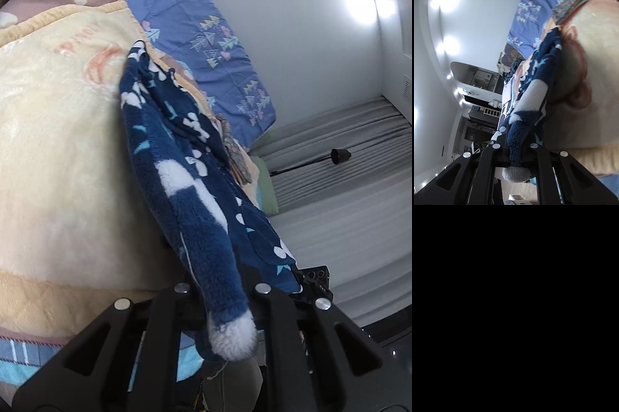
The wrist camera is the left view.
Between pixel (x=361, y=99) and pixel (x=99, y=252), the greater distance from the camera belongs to pixel (x=361, y=99).
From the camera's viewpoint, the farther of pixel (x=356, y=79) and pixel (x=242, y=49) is pixel (x=356, y=79).
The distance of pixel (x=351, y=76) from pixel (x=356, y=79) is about 94 millimetres.
